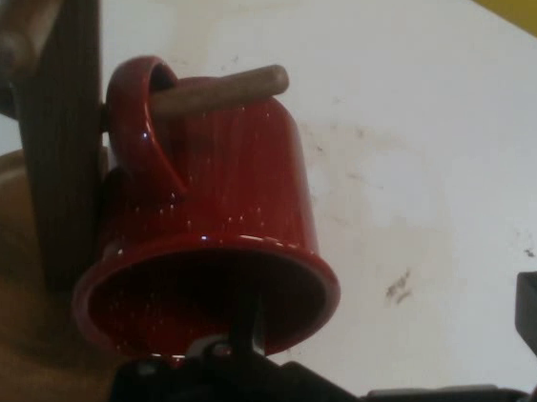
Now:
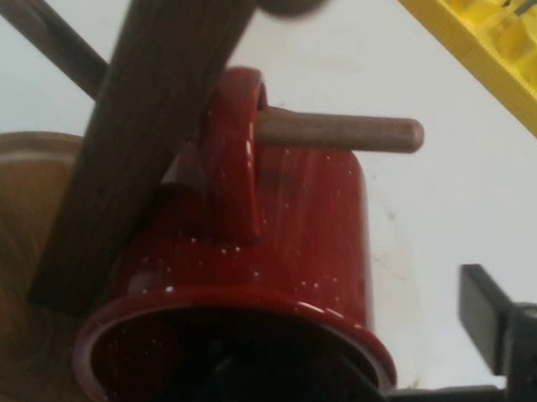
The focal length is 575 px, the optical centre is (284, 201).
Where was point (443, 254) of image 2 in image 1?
[415, 160]
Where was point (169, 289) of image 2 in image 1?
[120, 252]
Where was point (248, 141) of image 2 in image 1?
[146, 120]
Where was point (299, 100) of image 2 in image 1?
[250, 55]
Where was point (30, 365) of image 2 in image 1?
[62, 340]
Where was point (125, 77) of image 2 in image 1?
[30, 100]
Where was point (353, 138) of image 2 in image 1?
[229, 96]
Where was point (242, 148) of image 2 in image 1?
[143, 127]
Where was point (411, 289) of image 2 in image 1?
[388, 199]
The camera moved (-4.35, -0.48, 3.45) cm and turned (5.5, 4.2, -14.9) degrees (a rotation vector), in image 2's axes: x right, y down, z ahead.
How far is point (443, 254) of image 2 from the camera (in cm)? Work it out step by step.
Same point in image 1: (415, 160)
Lens distortion: small
Corrected for the turn = (415, 160) rotated by (-5.5, -4.2, 14.9) degrees = (371, 244)
Disparity in x = 371 − 443 = -72 px
Pixels from centre = 371 − 284 = 87 px
Depth = (focal length × move right − pixels from centre × move ahead) / disparity = (575 × (-4.35) − 87 × 3.45) / (-72) = (-2501.25 − 300.15) / (-72) = -2801.4 / (-72) = 38.9 cm
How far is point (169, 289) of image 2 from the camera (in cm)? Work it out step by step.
Same point in image 1: (120, 252)
Lens distortion: small
Corrected for the turn = (120, 252) rotated by (-5.5, -4.2, 14.9) degrees = (57, 258)
Disparity in x = 57 − 169 = -112 px
Pixels from centre = 57 − 284 = -227 px
Depth = (focal length × move right − pixels from centre × move ahead) / disparity = (575 × (-4.35) − (-227) × 3.45) / (-112) = (-2501.25 − (-783.15)) / (-112) = -1718.1 / (-112) = 15.3 cm
